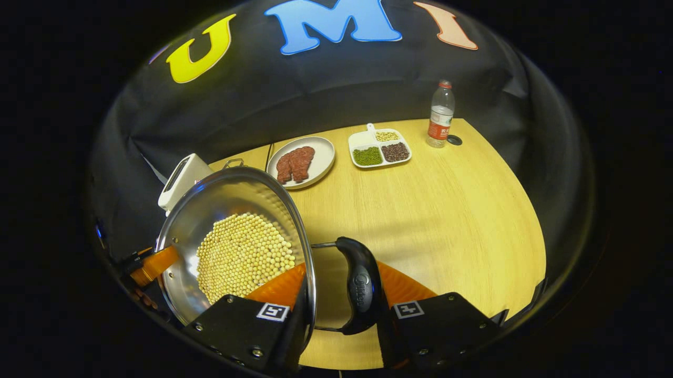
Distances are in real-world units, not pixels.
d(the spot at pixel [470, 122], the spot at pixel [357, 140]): 513 millimetres.
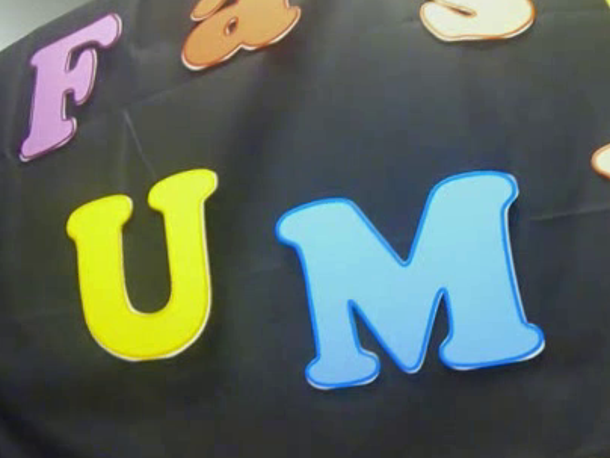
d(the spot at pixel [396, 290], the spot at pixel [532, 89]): 412 millimetres.
